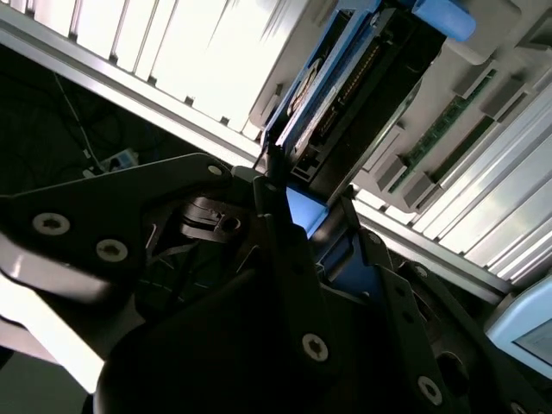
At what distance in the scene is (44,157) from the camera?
1.267 metres

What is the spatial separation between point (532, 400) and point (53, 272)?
110 millimetres

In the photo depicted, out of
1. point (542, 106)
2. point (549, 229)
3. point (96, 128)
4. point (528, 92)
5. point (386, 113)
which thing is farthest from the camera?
point (96, 128)

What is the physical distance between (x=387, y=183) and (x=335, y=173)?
22.1cm

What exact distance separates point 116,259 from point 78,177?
143.6 cm

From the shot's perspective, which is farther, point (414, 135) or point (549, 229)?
point (549, 229)

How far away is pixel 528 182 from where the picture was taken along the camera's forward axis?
1.167 ft

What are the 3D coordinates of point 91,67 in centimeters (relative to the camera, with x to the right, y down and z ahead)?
(-17.7, -13.3, 32.7)

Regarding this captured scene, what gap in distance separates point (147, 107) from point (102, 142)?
1021mm

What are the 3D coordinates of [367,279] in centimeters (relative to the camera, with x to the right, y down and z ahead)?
(2.8, 2.2, 10.3)

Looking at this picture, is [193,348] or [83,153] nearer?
[193,348]

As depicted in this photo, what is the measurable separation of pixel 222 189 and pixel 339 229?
50 millimetres

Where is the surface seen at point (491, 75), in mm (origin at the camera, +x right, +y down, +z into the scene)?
(179, -107, 279)

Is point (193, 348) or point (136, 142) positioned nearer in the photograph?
point (193, 348)

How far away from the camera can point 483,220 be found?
0.382 m

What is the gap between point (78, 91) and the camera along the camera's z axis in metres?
1.141

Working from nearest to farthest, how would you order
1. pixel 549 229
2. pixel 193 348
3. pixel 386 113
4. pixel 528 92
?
pixel 193 348
pixel 386 113
pixel 528 92
pixel 549 229

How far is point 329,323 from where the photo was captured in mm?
71

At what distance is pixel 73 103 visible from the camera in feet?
3.806

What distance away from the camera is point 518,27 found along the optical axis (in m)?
0.282

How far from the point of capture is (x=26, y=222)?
6.3 cm

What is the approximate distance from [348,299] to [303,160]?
6.2cm

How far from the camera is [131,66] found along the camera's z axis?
32.5 centimetres
